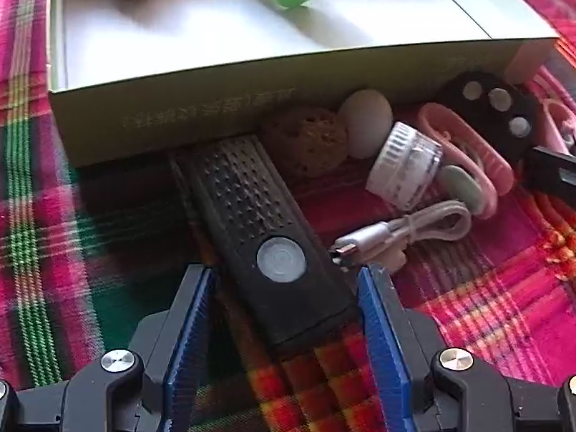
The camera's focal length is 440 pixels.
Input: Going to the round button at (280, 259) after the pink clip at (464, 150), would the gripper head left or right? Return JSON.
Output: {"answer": "left"}
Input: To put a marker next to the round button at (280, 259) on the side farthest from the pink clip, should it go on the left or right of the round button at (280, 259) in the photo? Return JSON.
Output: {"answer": "left"}
